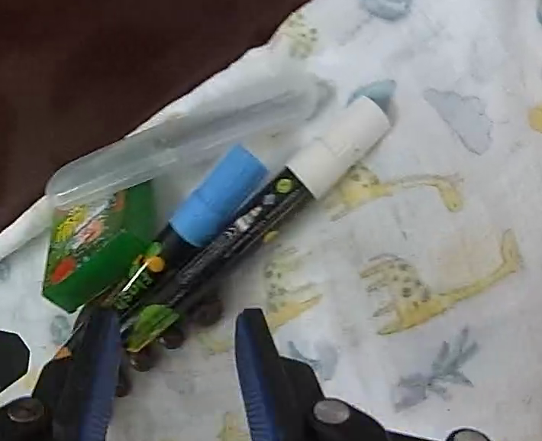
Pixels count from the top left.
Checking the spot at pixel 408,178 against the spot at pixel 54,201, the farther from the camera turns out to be the spot at pixel 54,201.
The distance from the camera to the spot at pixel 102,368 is 0.089m.
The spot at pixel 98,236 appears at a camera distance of 0.193m.
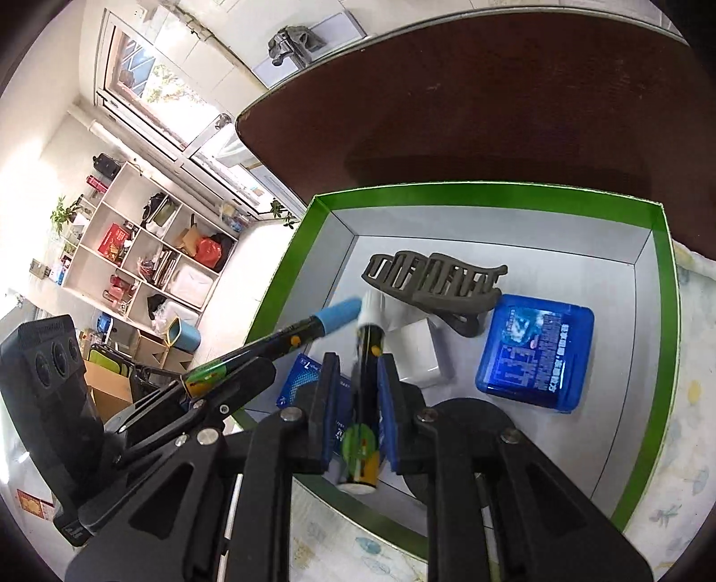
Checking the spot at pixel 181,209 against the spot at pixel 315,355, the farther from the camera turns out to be the spot at pixel 181,209.
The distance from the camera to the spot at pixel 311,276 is 0.243m.
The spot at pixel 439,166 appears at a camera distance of 0.183m.
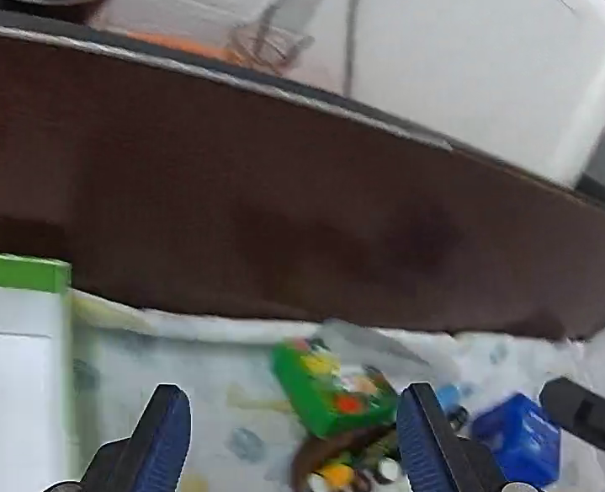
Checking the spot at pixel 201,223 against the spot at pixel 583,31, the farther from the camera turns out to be the spot at pixel 583,31.
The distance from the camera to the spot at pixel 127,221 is 0.209m.
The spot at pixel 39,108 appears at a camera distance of 0.157m.
